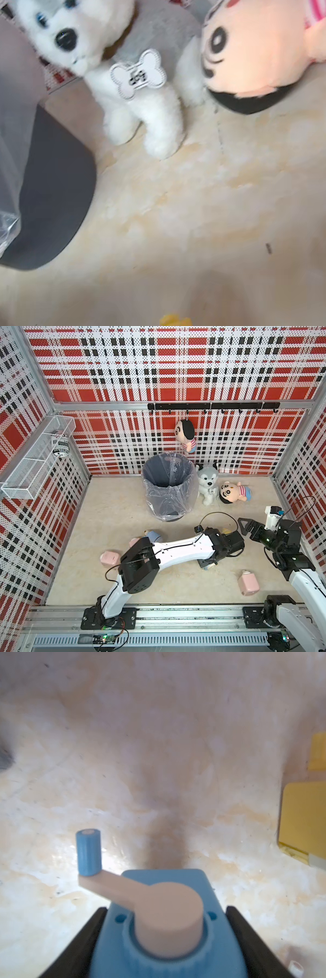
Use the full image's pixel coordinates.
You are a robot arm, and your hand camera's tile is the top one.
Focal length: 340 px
(1) Which sits closer to the camera, the spot at pixel (303, 144) or the spot at pixel (237, 309), in this frame?
Solution: the spot at pixel (237, 309)
(2) Any idea how far the spot at pixel (32, 303) is from the spot at pixel (303, 144), in cm? A rough figure will do.
Solution: 36 centimeters
(3) From this vantage point, how far off is the spot at pixel (133, 125), in cm? A rough figure will do.
Solution: 44 centimeters
